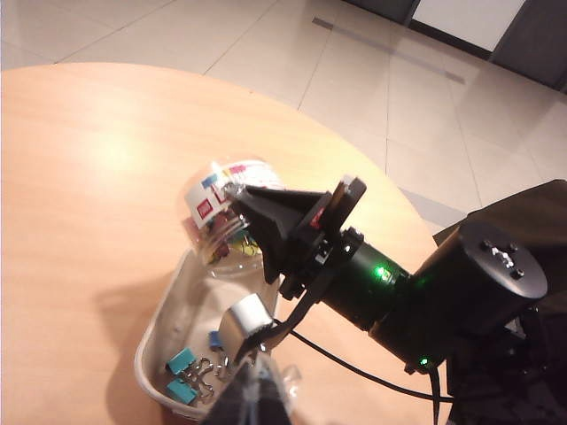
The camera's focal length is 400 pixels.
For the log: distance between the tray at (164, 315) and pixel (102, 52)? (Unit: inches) Around 85.9 in.
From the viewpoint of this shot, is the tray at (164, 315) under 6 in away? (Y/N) N.
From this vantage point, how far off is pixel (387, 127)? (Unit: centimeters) Around 254.2 cm.
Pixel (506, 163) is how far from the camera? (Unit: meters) Around 2.686 m.
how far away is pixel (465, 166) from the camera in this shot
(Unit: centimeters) Around 247.2 cm.
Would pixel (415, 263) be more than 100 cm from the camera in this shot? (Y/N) N.
